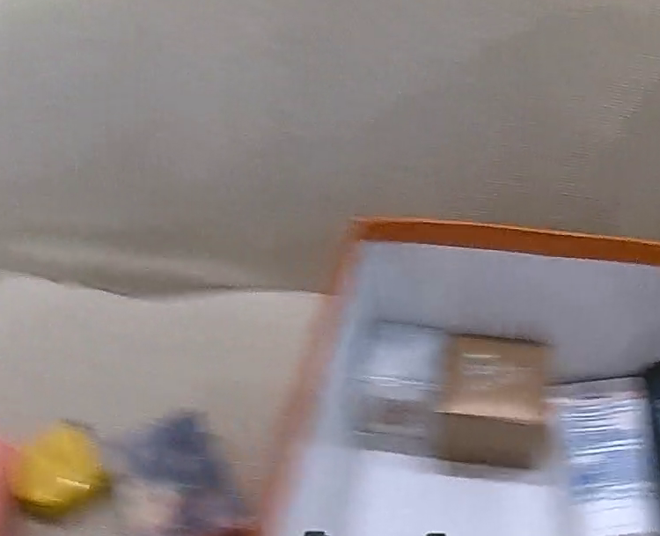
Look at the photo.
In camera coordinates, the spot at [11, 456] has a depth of 37.0 cm.
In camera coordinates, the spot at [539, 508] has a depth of 32.6 cm.
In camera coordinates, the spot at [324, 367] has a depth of 30.6 cm.
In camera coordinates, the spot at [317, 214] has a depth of 50.0 cm.
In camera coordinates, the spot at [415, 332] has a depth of 37.7 cm.
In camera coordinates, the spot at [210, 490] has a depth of 34.0 cm.
